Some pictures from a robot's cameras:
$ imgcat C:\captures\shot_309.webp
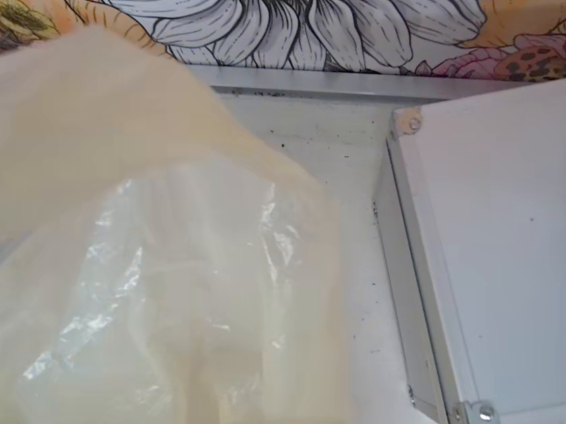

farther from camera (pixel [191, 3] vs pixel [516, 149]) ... pixel [191, 3]
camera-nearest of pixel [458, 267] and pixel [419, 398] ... pixel [458, 267]
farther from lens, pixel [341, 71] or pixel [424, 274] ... pixel [341, 71]
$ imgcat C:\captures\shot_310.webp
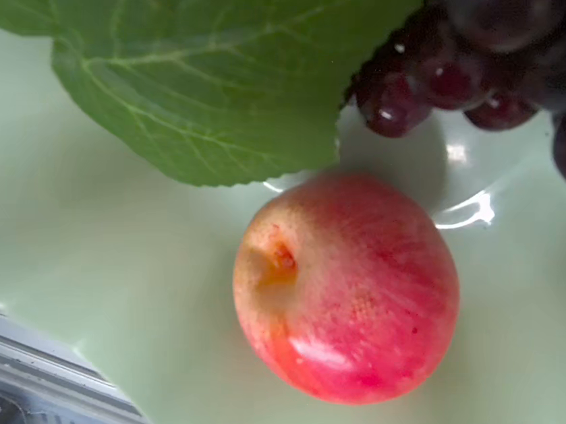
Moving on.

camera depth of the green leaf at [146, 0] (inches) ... 2.7
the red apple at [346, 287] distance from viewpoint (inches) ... 4.2
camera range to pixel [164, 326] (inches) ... 5.8
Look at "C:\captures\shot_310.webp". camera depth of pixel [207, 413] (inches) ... 5.6
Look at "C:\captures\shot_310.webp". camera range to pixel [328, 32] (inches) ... 2.8
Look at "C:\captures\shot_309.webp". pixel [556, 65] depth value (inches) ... 15.7
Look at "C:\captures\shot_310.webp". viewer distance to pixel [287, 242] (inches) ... 4.6
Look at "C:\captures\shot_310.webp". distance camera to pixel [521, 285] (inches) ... 5.8
